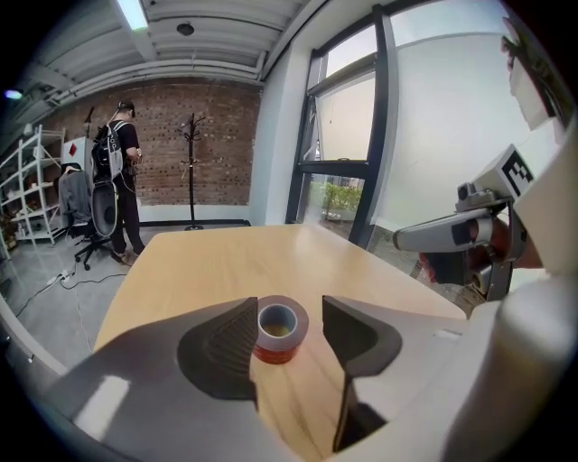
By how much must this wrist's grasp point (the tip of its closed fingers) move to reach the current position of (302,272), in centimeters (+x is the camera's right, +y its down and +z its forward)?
(1.8, 3.8, 17.3)

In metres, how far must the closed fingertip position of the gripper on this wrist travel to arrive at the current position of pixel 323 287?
0.16

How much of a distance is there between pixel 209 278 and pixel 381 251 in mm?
912

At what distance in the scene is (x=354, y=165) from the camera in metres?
0.79

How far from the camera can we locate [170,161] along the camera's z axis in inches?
63.44

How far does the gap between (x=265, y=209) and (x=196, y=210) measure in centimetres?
147.8

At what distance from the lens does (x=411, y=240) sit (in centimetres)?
11.8

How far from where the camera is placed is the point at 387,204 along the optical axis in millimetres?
697

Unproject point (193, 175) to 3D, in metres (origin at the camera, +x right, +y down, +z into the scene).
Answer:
(-1.572, -0.887, 1.874)

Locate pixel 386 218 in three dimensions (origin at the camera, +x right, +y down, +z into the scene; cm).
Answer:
(57.4, -6.4, 70.7)

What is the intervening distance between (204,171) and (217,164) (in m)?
0.24

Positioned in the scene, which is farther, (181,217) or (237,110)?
(181,217)

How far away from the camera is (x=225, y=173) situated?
82.77 inches

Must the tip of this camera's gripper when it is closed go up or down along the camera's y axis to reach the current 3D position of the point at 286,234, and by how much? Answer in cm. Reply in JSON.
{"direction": "up", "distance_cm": 3.8}

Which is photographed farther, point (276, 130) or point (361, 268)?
point (276, 130)

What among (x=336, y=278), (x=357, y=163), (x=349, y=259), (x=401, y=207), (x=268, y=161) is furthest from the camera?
(x=268, y=161)

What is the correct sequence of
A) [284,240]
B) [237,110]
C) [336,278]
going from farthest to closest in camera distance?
[237,110]
[284,240]
[336,278]

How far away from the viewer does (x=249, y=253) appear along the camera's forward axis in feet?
1.06

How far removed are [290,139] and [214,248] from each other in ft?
4.55

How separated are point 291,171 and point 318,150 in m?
0.39

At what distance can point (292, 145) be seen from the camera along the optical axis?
1.31 metres

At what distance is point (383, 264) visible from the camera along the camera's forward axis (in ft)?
1.11

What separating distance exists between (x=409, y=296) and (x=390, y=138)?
794mm

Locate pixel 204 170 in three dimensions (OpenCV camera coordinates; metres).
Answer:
(-1.401, -0.981, 1.923)

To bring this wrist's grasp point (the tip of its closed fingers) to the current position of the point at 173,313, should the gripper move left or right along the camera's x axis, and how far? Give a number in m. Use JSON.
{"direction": "left", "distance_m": 0.176}

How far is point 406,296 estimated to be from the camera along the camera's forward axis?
0.729 ft

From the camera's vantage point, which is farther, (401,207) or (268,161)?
(268,161)
